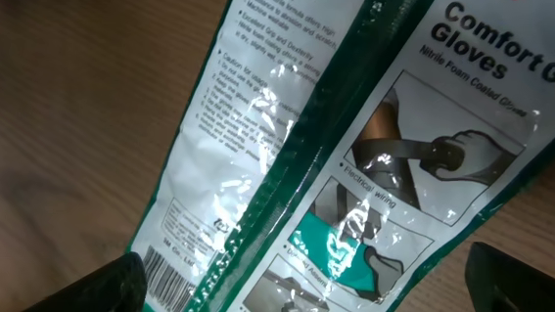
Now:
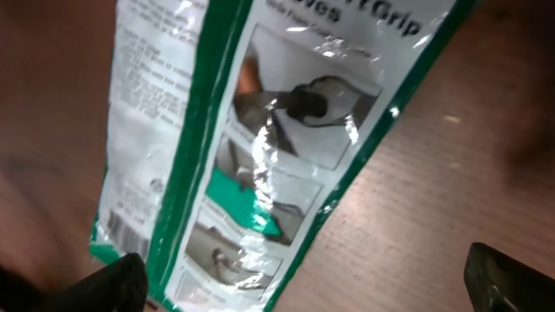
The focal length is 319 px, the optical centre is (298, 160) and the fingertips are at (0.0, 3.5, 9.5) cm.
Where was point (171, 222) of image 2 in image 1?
[232, 267]
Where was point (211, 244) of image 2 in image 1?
[284, 296]
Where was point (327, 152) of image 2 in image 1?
[450, 206]
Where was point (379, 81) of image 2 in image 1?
[526, 141]
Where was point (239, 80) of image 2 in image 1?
[369, 125]
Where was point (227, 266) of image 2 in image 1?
out of view
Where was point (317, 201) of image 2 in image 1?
[421, 257]
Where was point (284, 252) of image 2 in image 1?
[371, 311]
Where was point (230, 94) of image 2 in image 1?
[352, 138]
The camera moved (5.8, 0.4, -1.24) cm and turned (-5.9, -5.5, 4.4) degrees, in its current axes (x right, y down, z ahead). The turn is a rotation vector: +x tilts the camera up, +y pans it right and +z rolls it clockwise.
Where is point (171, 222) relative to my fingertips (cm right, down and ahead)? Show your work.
In image 1: (232, 267)
Lens distortion: small
Corrected for the turn = (232, 267) rotated by (5.9, 5.5, -4.4) degrees = (272, 234)
Shift in x = 272 - 171 = 101 px
Pixels from centre = 272 - 298 = -26 px
Depth = (focal length * move right - pixels from centre * move ahead) / shift = (319 * 5.8 - (-26) * (-1.24)) / 101 = (1850.2 - 32.24) / 101 = 1817.96 / 101 = 18.0 cm
Right of the camera = (x - centre x) * depth / focal length = (171 - 298) * 18.0 / 319 = -7.2 cm
Down from the camera = (y - centre y) * depth / focal length = (222 - 160) * 18.0 / 319 = 3.5 cm
From the fingertips = (right, down, depth) - fingertips = (-7.2, 3.5, 18.0) - (0.0, 3.5, 9.5) = (-7.2, 0.0, 8.5) cm
If I closed now, would that point be between the fingertips? no
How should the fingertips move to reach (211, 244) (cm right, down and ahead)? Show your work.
In image 1: (284, 296)
Lens distortion: small
Corrected for the turn = (284, 296) rotated by (5.9, 5.5, -4.4) degrees = (323, 258)
Shift in x = 323 - 211 = 112 px
Pixels from centre = 323 - 298 = 25 px
Depth = (focal length * move right - pixels from centre * move ahead) / shift = (319 * 5.8 - 25 * (-1.24)) / 112 = (1850.2 - (-31)) / 112 = 1881.2 / 112 = 16.8 cm
Right of the camera = (x - centre x) * depth / focal length = (211 - 298) * 16.8 / 319 = -4.6 cm
Down from the camera = (y - centre y) * depth / focal length = (244 - 160) * 16.8 / 319 = 4.4 cm
From the fingertips = (right, down, depth) - fingertips = (-4.6, 4.4, 16.8) - (0.0, 3.5, 9.5) = (-4.6, 0.9, 7.3) cm
If I closed now, would that point be between the fingertips? no
